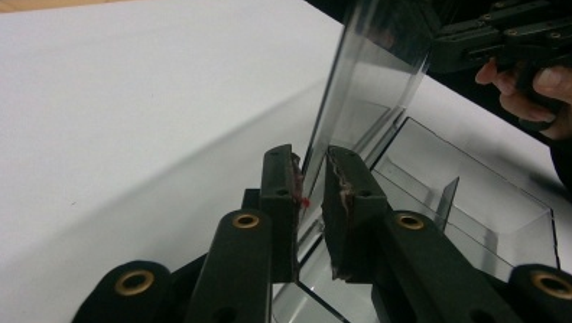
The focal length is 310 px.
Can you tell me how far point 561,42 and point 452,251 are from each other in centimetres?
21.1

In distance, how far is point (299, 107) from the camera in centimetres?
29.4

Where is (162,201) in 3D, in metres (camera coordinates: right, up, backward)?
(-0.072, -0.023, -0.182)

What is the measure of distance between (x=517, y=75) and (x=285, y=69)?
0.683 feet

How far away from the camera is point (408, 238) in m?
0.068

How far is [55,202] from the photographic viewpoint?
161 mm

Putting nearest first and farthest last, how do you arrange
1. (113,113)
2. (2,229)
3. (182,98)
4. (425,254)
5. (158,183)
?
(425,254), (2,229), (158,183), (113,113), (182,98)

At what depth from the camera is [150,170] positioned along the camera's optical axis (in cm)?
19.3

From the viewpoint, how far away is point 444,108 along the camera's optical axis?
0.398m

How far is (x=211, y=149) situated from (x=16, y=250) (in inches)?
4.68

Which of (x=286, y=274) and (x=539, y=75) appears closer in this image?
(x=286, y=274)

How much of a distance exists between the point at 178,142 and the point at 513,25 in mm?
252

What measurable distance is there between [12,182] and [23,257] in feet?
0.151

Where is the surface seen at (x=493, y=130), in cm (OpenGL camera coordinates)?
(26.6, 4.0, -40.4)

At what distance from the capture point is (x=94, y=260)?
148 millimetres

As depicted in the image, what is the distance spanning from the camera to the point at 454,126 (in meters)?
0.375

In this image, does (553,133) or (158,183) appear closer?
(158,183)

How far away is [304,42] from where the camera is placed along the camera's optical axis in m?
0.400

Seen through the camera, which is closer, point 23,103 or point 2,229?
point 2,229

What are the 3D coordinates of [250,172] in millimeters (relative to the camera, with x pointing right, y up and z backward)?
(-25, -8, -219)

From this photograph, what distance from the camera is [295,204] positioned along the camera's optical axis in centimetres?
8.3

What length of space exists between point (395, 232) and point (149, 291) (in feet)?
0.168

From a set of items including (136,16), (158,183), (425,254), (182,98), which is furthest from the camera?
(136,16)
